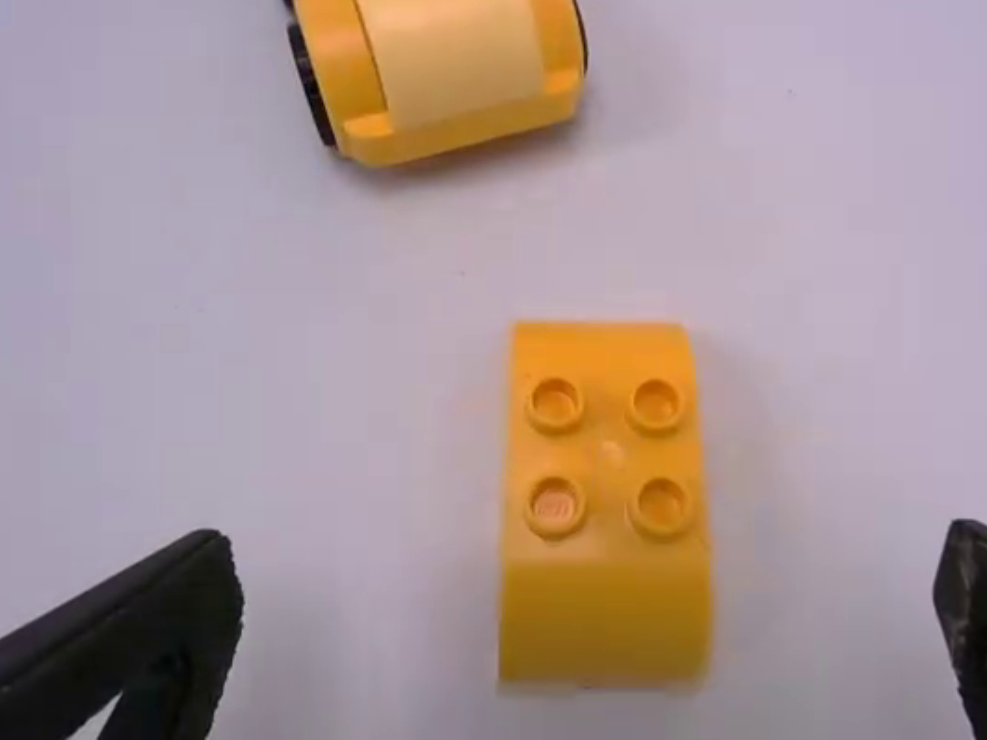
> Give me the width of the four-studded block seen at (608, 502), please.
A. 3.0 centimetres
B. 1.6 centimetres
A
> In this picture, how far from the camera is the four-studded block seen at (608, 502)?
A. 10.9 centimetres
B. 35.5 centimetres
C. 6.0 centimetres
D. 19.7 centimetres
A
